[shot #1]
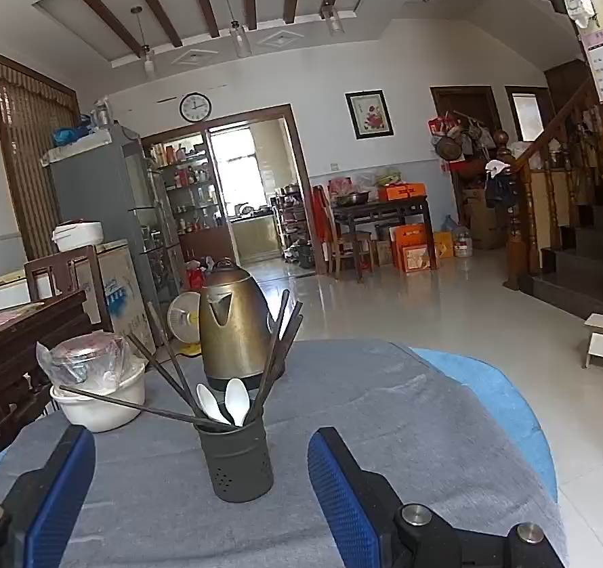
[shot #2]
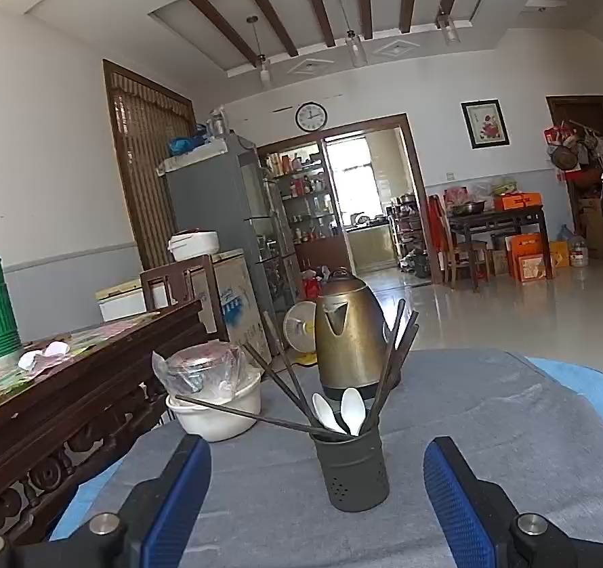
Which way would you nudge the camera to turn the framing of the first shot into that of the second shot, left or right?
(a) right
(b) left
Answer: b
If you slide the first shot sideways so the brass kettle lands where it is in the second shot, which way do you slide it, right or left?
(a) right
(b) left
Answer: a
